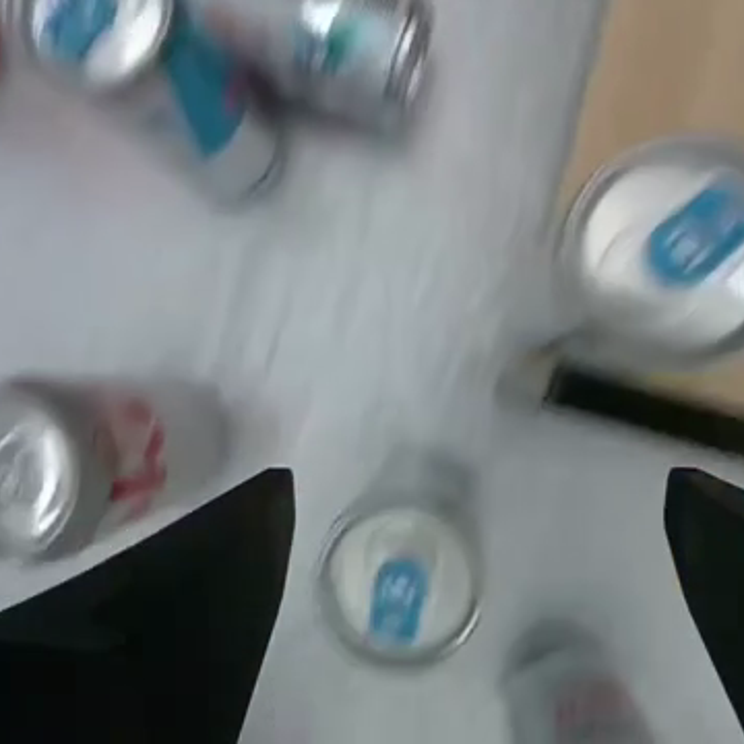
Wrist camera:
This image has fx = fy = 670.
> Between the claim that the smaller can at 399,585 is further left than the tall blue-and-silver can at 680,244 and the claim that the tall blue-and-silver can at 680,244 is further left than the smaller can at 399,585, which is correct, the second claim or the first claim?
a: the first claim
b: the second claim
a: the first claim
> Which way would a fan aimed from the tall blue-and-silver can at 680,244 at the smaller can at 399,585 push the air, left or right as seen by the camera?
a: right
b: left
b: left
